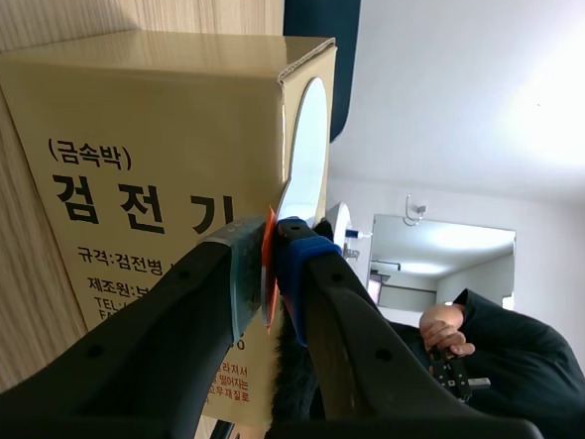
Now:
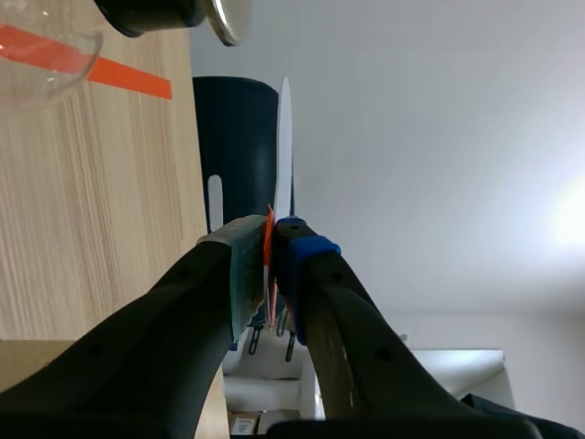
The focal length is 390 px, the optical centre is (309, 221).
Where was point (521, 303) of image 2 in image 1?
[546, 191]
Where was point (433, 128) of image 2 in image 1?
out of view
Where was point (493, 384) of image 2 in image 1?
[499, 264]
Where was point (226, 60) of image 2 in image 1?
out of view
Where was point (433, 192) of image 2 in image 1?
[492, 54]
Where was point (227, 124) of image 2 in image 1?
out of view
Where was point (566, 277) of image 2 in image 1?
out of view
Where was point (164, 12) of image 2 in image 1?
moved
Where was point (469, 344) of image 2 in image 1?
[484, 223]
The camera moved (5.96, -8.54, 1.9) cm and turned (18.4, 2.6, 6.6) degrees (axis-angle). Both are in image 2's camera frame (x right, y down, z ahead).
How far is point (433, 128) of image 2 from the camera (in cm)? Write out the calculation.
Match in image 1: out of view, so can't triangulate
Depth by eye ≈ 127.6 cm
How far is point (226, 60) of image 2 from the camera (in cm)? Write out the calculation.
Match in image 1: out of view, so can't triangulate
Depth by eye ≈ 109.2 cm
